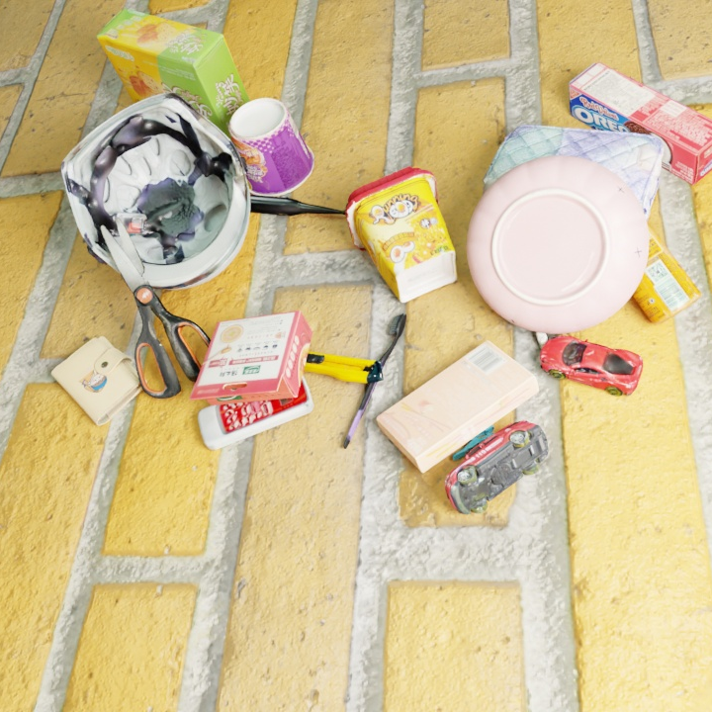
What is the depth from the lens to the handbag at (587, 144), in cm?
108.7
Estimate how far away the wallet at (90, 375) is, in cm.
114.5
